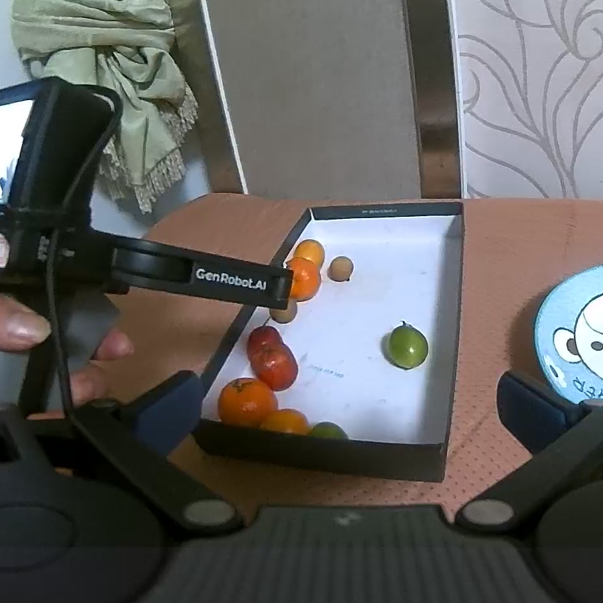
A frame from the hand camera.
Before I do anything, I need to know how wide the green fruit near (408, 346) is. about 3.2cm
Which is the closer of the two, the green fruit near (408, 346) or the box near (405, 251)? the green fruit
